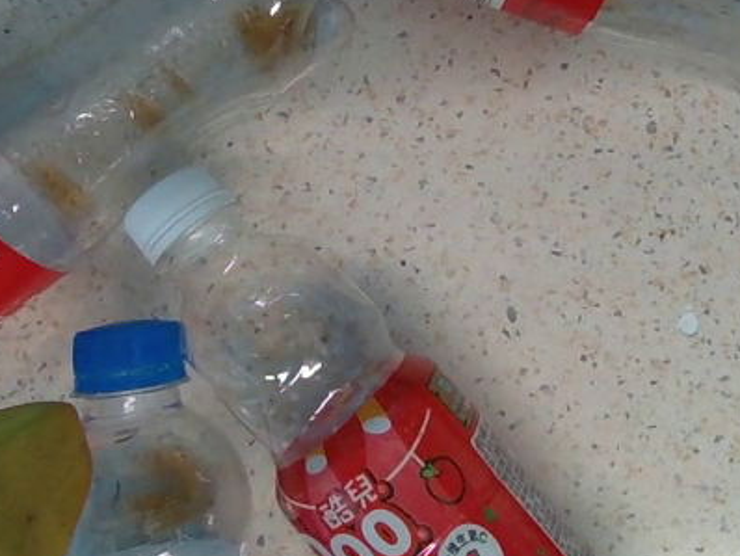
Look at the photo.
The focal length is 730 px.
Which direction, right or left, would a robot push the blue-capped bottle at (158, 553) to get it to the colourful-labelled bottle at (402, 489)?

Right.

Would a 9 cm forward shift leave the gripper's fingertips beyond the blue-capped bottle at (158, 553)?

Yes.

